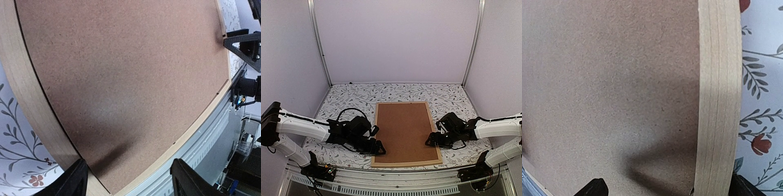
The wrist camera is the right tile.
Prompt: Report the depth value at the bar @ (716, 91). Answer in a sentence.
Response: That's 74mm.

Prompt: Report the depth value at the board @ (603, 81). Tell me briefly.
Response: About 116mm from the camera.

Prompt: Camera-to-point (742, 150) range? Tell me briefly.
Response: Approximately 86mm.

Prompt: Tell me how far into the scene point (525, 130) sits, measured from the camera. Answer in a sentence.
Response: Point (525, 130) sits about 207mm away.

